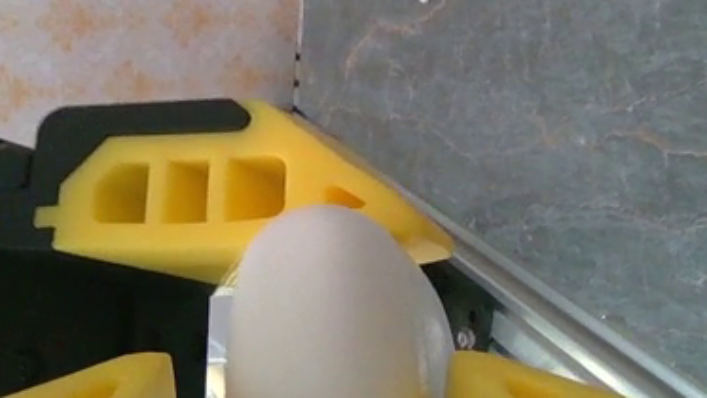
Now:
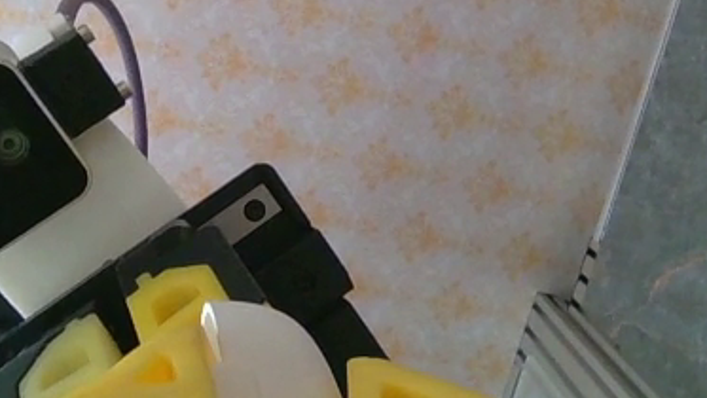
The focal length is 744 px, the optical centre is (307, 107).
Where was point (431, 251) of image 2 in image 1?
[148, 97]
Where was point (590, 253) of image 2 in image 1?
[297, 57]
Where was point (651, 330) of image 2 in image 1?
[352, 107]
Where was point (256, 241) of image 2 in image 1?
moved
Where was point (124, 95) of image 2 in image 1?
moved
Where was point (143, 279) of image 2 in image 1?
moved
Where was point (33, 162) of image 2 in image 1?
moved
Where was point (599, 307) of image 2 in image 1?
[312, 104]
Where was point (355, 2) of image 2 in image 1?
out of view
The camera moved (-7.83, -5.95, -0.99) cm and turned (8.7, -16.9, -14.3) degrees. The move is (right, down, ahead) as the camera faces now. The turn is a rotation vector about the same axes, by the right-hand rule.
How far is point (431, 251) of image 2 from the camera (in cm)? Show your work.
Same point in image 1: (148, 97)
Lens distortion: small
Without the rotation = (148, 97) rotated by (-8.7, 16.9, 14.3) degrees = (361, 198)
Disparity in x = 361 - 431 = -70 px
Pixels from centre = 361 - 307 = 54 px
Depth = (focal length * move right - pixels from centre * move ahead) / disparity = (744 * (-7.83) - 54 * (-0.99)) / (-70) = (-5825.52 - (-53.46)) / (-70) = -5772.06 / (-70) = 82.5 cm
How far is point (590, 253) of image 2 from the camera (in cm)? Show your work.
Same point in image 1: (297, 57)
Lens distortion: small
Without the rotation = (297, 57) rotated by (-8.7, 16.9, 14.3) degrees = (519, 198)
Disparity in x = 519 - 590 = -71 px
Pixels from centre = 519 - 307 = 212 px
Depth = (focal length * move right - pixels from centre * move ahead) / disparity = (744 * (-7.83) - 212 * (-0.99)) / (-71) = (-5825.52 - (-209.88)) / (-71) = -5615.64 / (-71) = 79.1 cm
